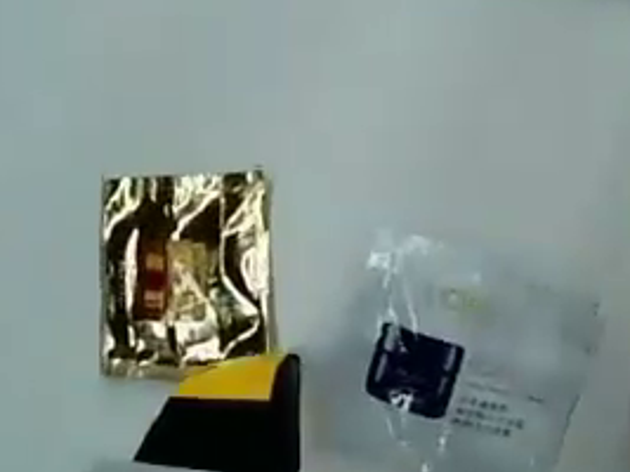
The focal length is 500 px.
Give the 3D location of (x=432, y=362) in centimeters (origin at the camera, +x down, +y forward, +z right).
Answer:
(3.4, 12.7, 2.9)

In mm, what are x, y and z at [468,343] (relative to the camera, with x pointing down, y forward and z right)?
(29, 126, 39)

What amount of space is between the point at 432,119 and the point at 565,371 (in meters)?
0.080

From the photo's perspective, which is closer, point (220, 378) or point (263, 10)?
point (220, 378)

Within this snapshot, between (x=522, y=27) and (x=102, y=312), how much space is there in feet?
0.536

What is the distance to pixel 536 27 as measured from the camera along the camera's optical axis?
0.432ft

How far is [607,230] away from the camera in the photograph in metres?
0.120

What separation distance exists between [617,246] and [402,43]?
0.088 m

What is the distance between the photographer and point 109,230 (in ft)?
0.520

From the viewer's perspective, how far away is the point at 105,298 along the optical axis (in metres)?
0.156

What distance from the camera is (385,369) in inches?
5.13

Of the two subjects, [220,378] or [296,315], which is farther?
[296,315]

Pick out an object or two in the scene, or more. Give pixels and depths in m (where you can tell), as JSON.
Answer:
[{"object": "gold sachet", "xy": [185, 270], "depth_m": 0.149}, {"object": "clear sachet", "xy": [463, 362]}]

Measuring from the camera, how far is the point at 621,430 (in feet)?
0.367

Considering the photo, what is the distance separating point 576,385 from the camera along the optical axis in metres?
0.117

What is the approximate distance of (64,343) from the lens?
159mm

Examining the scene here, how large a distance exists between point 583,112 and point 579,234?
3.7 centimetres
